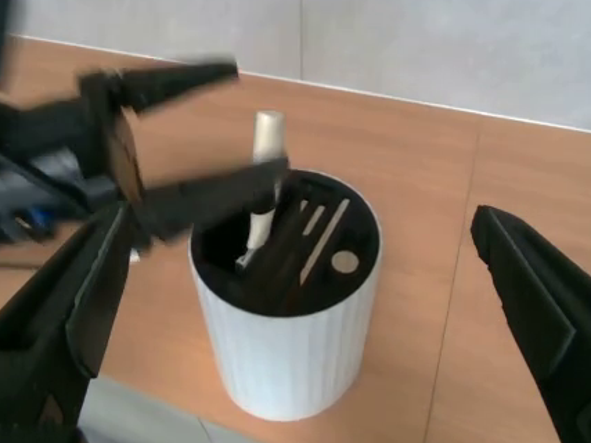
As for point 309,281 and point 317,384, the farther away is point 317,384.
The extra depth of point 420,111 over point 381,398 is 30.0 centimetres.
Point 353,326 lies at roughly 35.7 centimetres from the camera.
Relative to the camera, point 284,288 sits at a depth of 32.9 centimetres.
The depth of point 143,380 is 48.0 centimetres.
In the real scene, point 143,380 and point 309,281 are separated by 26.4 centimetres, point to point.
